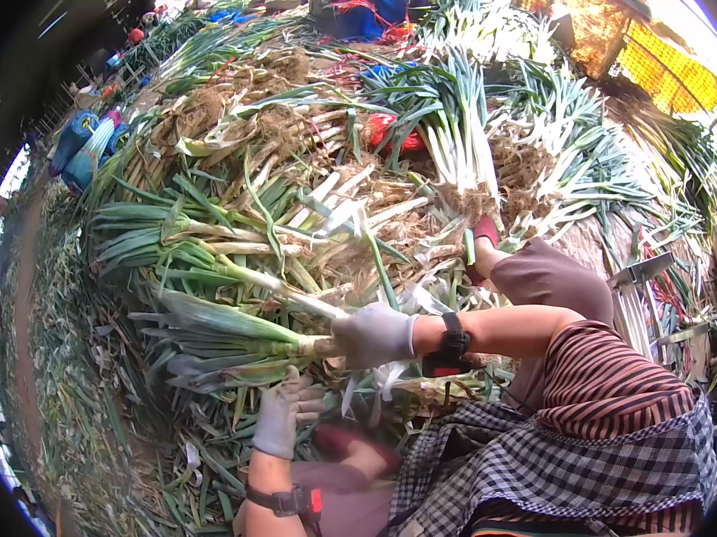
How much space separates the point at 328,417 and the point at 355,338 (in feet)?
1.570

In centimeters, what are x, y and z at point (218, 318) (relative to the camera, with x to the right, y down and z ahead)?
(-23.7, 8.4, 41.7)

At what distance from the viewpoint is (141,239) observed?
1.997ft

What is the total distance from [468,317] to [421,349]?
77mm

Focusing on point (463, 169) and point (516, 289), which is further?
point (463, 169)

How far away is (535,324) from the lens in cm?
29.7

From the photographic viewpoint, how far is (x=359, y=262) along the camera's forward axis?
731mm

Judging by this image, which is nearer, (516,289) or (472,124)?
(516,289)

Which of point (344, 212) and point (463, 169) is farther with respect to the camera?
point (463, 169)

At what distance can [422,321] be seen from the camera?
0.369 meters

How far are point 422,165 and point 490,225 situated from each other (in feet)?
1.116

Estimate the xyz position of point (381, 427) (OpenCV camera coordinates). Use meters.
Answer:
(0.063, 0.453, 0.688)

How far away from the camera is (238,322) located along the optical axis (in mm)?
412

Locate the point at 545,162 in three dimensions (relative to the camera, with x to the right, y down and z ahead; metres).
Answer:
(0.656, -0.374, 0.749)

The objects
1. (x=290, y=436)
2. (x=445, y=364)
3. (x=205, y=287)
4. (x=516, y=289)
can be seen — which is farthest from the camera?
(x=205, y=287)

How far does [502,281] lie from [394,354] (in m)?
0.379

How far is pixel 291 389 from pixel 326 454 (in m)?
0.541

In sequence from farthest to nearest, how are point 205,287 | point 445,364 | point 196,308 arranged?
point 205,287
point 196,308
point 445,364

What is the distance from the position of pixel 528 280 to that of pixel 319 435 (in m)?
0.692

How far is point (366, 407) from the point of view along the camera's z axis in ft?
2.226

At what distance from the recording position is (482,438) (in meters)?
0.389

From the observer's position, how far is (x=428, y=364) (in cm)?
37.3

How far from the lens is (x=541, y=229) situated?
0.803 metres
